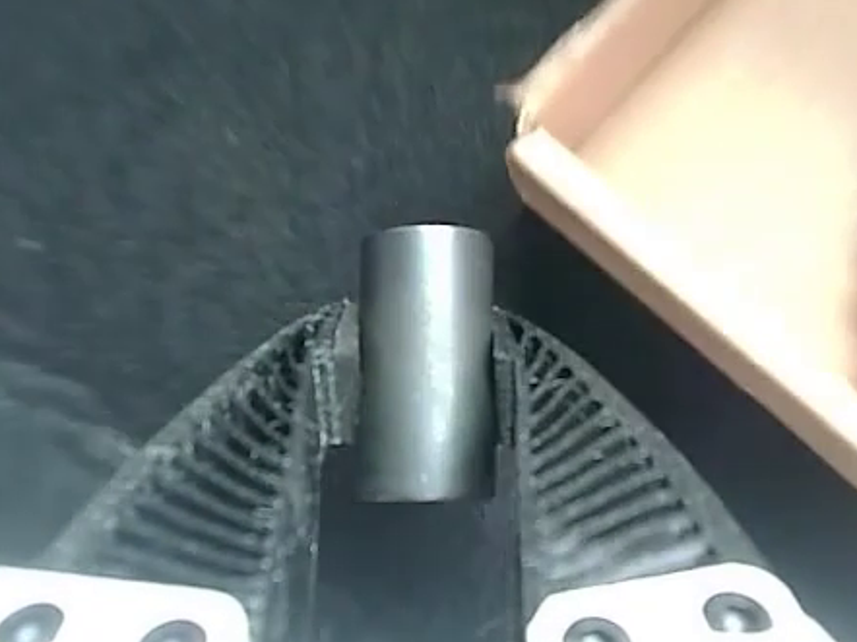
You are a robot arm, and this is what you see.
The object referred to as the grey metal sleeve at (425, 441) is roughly 0.04 metres long.
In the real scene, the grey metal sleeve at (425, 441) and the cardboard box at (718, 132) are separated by 0.08 metres, point to point.
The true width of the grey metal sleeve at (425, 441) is 0.02 metres.
